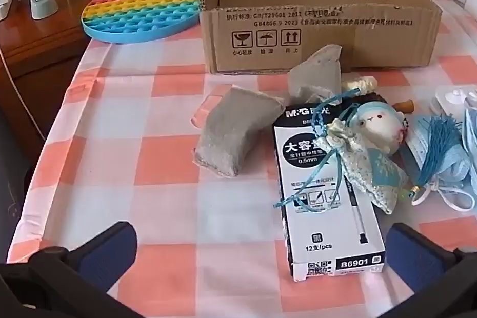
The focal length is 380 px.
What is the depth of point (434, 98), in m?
0.37
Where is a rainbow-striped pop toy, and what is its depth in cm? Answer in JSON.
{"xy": [156, 7], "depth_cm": 50.5}
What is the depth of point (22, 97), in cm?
63.1
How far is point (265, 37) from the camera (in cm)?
37.6
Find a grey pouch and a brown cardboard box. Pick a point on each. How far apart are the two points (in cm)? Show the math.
Grey pouch: at (233, 125), depth ≈ 31.6 cm
Brown cardboard box: at (261, 21), depth ≈ 36.2 cm
Offset in the image plane ≈ 10.5 cm
Depth offset = 36.2 − 31.6 = 4.6 cm
Straight-line distance = √(offset in the image plane² + depth offset²) = √(10.5² + 4.6²) = 11.5 cm
